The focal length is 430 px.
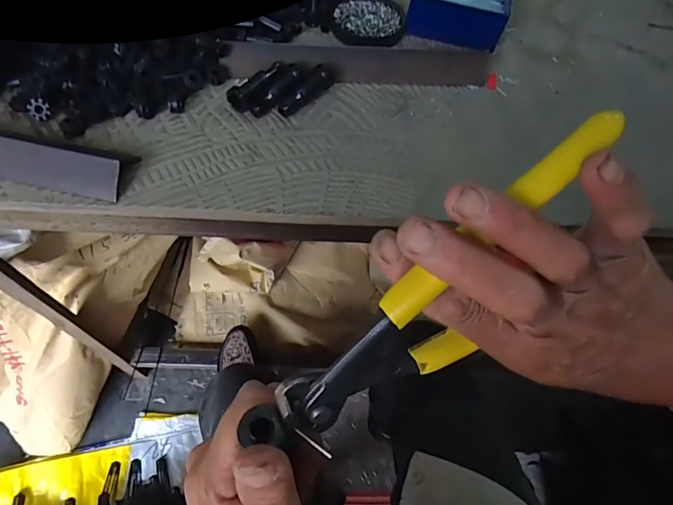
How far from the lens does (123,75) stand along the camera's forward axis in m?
0.408

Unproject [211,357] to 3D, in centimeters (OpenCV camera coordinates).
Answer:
(-28.8, 24.0, 98.0)

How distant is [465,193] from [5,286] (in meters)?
0.619

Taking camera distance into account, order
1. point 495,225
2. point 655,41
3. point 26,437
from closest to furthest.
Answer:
1. point 495,225
2. point 655,41
3. point 26,437

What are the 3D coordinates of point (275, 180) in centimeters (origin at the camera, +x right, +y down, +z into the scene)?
(-5.5, -6.5, 38.1)

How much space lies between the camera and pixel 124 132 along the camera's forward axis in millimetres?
390

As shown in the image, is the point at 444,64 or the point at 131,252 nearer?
the point at 444,64

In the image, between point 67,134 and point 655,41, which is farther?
point 655,41

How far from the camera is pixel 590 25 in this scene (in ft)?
1.848

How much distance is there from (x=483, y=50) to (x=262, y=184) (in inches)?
12.29

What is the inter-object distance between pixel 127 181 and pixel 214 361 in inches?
27.22

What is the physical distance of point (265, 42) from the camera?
44.8 centimetres

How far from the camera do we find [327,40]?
0.496 meters

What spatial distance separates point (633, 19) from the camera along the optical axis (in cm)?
58.2

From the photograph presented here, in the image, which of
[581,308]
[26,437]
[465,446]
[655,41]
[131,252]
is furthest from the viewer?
[26,437]

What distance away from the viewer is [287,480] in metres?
0.163

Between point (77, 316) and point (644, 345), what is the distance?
826mm

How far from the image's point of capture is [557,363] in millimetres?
180

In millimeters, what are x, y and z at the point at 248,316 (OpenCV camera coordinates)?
(-213, 152, 1025)

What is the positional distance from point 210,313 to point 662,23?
97.7cm

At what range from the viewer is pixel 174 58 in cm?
43.2

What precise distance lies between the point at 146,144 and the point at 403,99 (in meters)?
0.264

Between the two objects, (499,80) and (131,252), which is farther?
(131,252)
